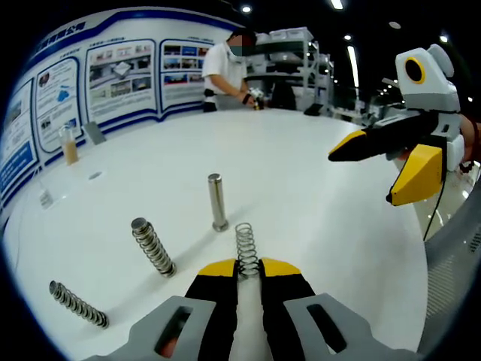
gripper aperture needed for the small steel coil spring at pixel (248, 259)?
=> 1.6 cm
Checking: how far is the small steel coil spring at pixel (248, 259) from my camera right now?
=> 12.3 cm
